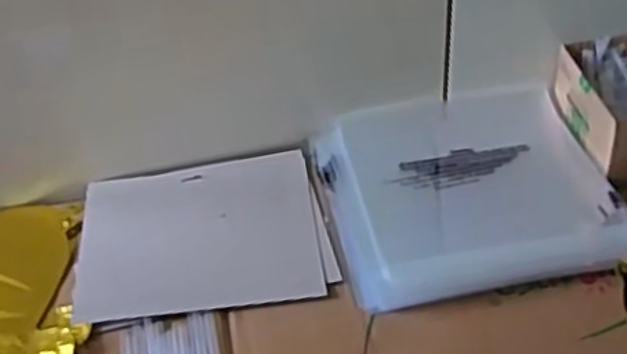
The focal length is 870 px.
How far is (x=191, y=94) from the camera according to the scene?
2.507 feet

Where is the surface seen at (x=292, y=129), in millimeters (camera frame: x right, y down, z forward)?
(-19, -44, 794)

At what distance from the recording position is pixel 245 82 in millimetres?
763

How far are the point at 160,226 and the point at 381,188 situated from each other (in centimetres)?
19.1

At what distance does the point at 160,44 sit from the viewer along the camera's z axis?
731mm

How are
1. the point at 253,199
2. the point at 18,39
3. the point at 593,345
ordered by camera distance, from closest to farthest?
the point at 593,345 < the point at 18,39 < the point at 253,199

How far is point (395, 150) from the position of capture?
77.7cm

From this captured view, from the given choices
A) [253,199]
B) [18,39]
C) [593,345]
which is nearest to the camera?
[593,345]

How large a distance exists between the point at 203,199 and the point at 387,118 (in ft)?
0.611

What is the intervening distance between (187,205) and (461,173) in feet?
0.792

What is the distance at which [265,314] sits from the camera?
26.32 inches

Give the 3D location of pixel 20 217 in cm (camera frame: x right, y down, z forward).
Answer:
(-25.4, 3.5, 75.9)

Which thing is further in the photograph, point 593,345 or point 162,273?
point 162,273

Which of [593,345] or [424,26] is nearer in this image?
[593,345]

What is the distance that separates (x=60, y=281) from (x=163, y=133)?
0.526ft

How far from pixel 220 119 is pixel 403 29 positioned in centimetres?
18.1

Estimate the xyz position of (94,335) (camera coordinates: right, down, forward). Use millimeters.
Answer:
(-165, 119, 661)

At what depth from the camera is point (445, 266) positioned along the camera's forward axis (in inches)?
26.86

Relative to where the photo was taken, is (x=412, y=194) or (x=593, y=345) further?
(x=412, y=194)

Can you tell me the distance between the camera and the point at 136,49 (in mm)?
729

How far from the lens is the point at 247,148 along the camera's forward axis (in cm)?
79.9

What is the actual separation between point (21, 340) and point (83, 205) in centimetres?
14.4

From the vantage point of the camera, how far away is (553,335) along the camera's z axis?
25.25 inches
